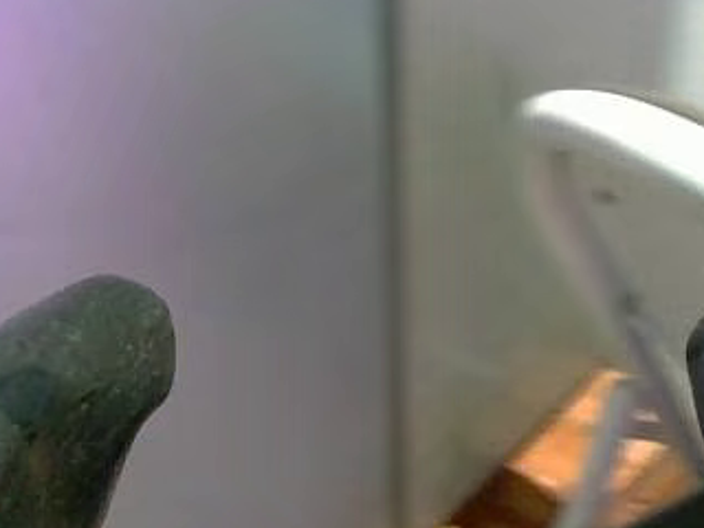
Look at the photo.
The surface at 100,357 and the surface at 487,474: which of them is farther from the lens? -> the surface at 487,474
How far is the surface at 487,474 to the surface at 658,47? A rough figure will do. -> about 429 mm
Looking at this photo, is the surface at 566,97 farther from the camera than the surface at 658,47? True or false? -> false
